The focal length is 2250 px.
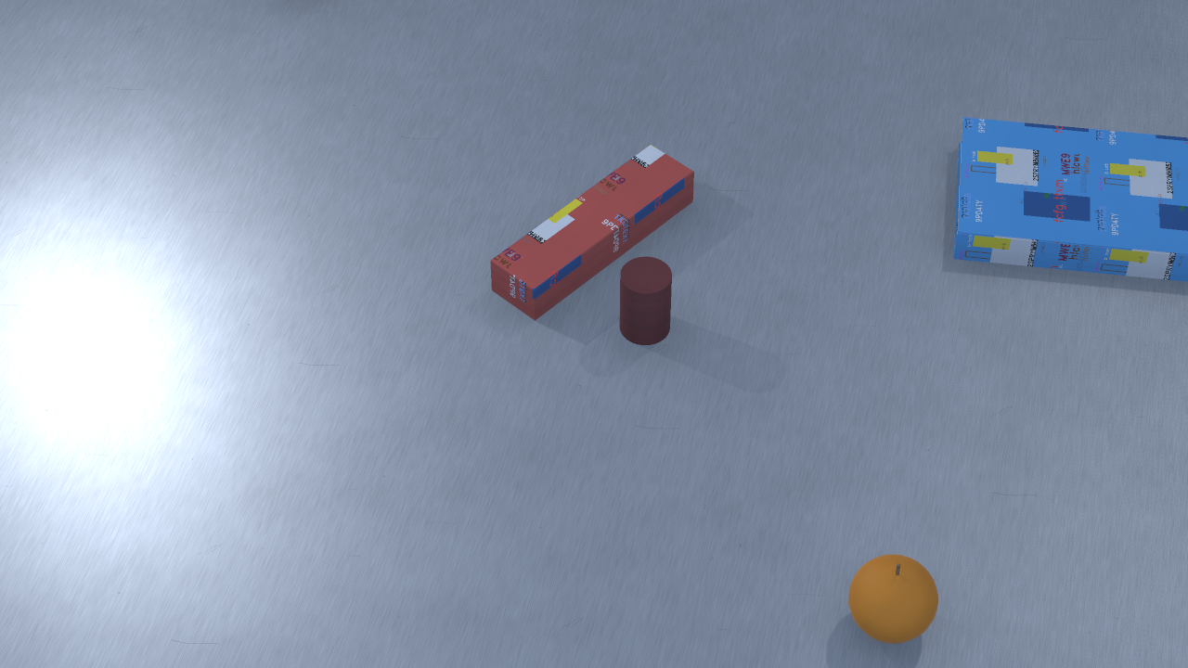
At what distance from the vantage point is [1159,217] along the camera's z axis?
70.24 inches

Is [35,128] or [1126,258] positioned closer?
[1126,258]

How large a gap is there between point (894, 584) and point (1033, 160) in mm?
475

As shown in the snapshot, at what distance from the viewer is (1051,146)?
6.042 ft

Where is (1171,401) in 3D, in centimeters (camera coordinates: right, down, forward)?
(43.5, 5.1, 169.0)

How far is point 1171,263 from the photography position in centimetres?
176.5

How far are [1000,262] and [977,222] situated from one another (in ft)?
0.124

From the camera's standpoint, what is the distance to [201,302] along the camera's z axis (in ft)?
5.776

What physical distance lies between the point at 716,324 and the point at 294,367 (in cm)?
32.6

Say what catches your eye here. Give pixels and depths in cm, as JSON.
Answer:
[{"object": "cylinder", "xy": [645, 301], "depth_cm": 169.4}]

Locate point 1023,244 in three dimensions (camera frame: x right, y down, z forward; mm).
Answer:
(339, -71, 1771)

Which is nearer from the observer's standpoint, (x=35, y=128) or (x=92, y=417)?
(x=92, y=417)

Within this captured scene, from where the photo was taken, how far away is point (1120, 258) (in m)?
1.768

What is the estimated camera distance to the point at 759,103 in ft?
6.305

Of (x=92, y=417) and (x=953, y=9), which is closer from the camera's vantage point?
(x=92, y=417)

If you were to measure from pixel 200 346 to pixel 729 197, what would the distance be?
0.446 m

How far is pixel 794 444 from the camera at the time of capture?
1.661m

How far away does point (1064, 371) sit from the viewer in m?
1.711
